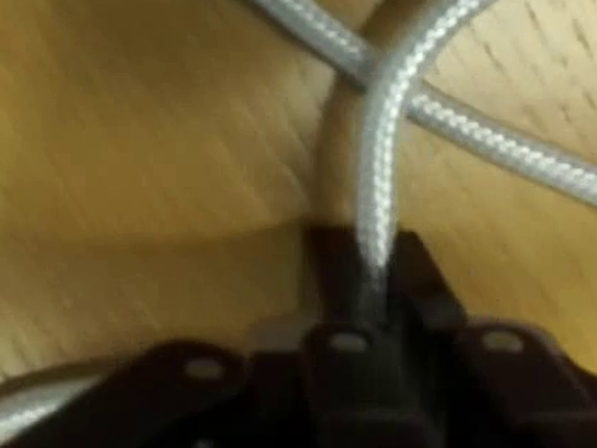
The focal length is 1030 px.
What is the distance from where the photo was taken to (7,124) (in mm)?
159

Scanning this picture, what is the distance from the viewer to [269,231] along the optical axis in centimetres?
17.0

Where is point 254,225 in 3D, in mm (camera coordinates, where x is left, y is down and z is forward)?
(7, 0, 169)

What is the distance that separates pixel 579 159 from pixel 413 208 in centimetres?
2.7

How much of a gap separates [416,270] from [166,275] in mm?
41

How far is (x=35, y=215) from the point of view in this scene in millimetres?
163

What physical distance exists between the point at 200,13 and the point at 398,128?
0.118ft

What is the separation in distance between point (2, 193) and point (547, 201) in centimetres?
8.9

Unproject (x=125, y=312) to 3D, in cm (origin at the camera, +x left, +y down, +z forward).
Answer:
(2.9, 1.5, 16.9)

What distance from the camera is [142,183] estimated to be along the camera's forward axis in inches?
6.47

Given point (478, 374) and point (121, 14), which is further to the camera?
point (121, 14)

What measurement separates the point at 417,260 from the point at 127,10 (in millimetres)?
59

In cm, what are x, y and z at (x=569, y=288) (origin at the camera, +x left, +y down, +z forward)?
(-4.5, 1.1, 17.9)

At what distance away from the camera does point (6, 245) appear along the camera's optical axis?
163mm

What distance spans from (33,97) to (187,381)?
62 millimetres

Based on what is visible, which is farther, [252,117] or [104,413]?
[252,117]

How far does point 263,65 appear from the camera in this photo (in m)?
0.163

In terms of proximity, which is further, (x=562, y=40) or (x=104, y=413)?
(x=562, y=40)

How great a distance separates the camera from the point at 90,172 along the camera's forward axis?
163mm

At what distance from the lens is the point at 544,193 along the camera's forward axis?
0.573 ft

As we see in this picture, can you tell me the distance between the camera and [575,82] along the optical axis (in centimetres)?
17.1
